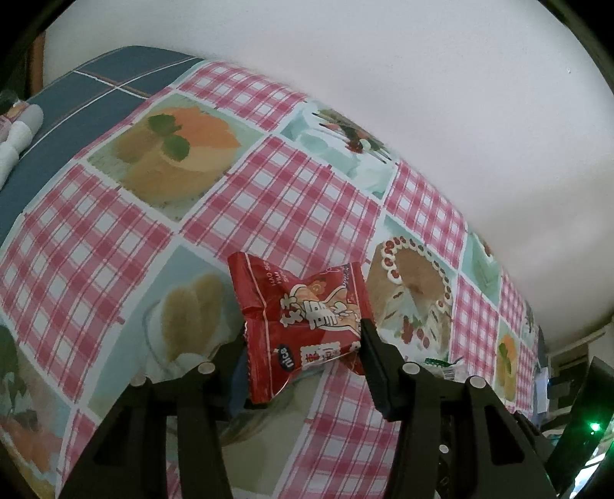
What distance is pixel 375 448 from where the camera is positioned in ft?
0.390

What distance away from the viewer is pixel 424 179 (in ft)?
0.778

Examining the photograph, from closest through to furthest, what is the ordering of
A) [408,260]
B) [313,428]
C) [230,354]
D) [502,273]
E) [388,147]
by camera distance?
1. [230,354]
2. [313,428]
3. [408,260]
4. [388,147]
5. [502,273]

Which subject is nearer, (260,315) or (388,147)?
(260,315)

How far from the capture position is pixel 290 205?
167 millimetres

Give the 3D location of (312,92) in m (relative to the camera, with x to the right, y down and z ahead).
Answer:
(0.008, -0.212, 0.236)

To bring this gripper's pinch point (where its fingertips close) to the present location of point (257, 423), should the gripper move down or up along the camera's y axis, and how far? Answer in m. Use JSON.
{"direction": "down", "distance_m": 0.050}

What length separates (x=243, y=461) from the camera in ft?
0.293

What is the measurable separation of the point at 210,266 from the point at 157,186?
0.231 ft

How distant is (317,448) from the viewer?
107mm

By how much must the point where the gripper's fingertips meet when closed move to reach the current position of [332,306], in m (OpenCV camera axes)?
(0.013, -0.015, -0.020)

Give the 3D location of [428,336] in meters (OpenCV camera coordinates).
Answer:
(0.105, 0.062, 0.177)

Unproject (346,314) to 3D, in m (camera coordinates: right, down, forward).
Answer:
(0.019, 0.024, 0.110)

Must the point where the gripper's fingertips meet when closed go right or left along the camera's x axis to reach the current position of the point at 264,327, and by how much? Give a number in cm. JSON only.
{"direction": "left", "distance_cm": 1.7}

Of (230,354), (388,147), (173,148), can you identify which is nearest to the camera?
(230,354)

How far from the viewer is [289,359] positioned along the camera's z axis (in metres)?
0.095

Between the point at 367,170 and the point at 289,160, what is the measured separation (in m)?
0.078

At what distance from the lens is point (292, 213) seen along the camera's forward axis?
0.166 m

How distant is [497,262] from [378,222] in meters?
0.244

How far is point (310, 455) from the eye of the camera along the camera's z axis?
0.104m

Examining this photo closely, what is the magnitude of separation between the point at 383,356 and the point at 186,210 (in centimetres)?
13.7

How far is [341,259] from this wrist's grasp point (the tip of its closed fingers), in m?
0.060

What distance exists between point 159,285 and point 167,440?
0.084 metres

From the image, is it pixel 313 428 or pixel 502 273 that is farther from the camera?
pixel 502 273

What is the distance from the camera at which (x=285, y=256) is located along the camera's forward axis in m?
0.151

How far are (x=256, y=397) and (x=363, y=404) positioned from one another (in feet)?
0.264

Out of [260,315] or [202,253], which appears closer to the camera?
[260,315]
